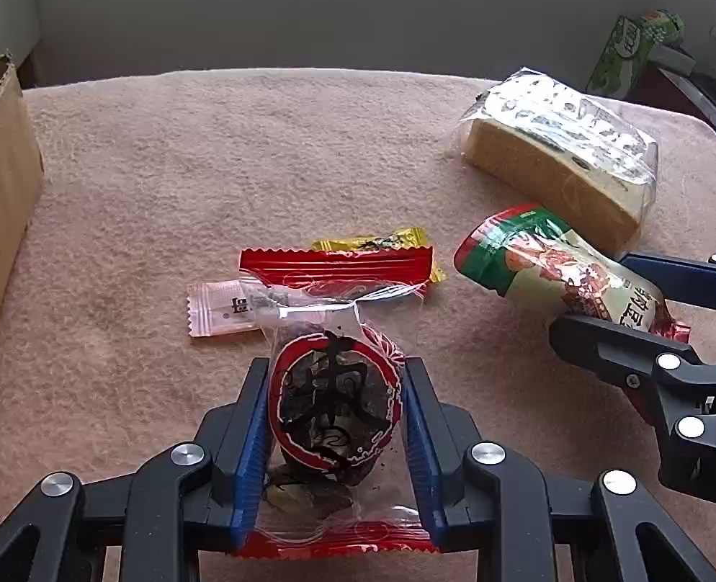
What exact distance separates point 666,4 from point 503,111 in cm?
96.7

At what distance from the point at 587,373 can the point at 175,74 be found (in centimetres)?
27.6

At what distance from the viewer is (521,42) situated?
0.733 metres

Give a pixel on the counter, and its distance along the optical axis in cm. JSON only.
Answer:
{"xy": [201, 153], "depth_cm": 19.7}

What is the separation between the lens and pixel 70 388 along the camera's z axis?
12.3 centimetres

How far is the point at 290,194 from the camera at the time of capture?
0.631ft

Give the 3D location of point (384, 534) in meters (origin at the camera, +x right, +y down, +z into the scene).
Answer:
(0.007, 0.063, 0.102)

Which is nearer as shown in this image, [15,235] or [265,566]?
[265,566]

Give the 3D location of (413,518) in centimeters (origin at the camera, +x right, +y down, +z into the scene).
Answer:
(1.5, 6.0, 10.5)

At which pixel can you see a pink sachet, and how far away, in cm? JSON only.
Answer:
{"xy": [220, 310], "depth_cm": 15.1}

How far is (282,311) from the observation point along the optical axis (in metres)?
0.115

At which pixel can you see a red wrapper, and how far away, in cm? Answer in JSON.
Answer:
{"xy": [338, 263], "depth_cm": 12.3}

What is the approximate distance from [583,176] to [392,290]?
14.0 centimetres

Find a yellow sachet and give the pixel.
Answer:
[382, 242]

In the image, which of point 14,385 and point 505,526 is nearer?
point 505,526

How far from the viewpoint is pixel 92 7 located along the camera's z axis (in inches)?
19.06

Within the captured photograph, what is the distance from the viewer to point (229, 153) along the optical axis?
20.0 centimetres

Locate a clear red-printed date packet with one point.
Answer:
[332,412]

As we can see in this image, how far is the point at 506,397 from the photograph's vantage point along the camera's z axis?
0.504ft

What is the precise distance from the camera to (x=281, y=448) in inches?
4.08

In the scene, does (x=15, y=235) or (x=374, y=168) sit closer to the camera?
(x=15, y=235)

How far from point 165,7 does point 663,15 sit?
969 millimetres
